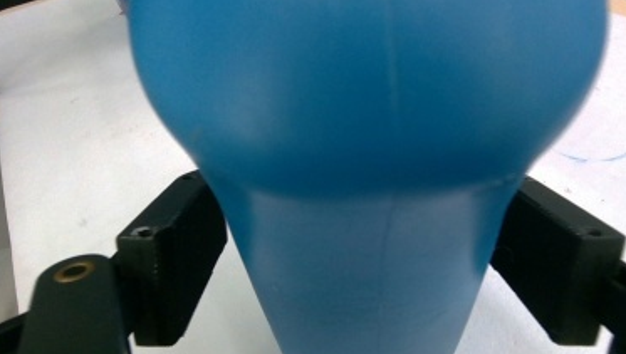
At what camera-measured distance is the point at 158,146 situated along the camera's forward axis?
0.871 ft

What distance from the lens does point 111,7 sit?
447 millimetres

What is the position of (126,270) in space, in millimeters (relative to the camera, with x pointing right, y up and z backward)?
(-33, -17, -66)

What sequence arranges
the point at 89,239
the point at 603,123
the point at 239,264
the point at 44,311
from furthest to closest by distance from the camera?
1. the point at 603,123
2. the point at 89,239
3. the point at 239,264
4. the point at 44,311

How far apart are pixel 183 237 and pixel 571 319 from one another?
0.248 feet

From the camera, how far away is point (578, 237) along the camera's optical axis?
0.207 ft

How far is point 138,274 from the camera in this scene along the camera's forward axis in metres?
0.065

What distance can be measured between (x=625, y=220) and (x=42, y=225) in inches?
13.18

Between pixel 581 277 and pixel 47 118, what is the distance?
365mm

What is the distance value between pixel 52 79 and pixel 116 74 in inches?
2.54

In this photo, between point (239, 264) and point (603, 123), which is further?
point (603, 123)

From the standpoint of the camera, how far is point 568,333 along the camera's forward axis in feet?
0.226

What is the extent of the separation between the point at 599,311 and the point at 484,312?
0.112 m

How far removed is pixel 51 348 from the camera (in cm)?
4.6

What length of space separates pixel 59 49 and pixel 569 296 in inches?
18.71

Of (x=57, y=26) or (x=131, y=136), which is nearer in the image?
(x=131, y=136)

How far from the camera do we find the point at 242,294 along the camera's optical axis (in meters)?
0.185

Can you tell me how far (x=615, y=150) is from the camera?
22.2 centimetres

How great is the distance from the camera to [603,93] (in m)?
0.257

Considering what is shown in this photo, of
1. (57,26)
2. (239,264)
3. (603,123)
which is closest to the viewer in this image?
(239,264)

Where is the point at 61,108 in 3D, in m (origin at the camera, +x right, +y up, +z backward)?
(-0.215, 0.059, -0.310)

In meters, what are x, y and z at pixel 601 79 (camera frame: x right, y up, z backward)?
(0.217, 0.073, -0.268)

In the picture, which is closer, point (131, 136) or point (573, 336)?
point (573, 336)
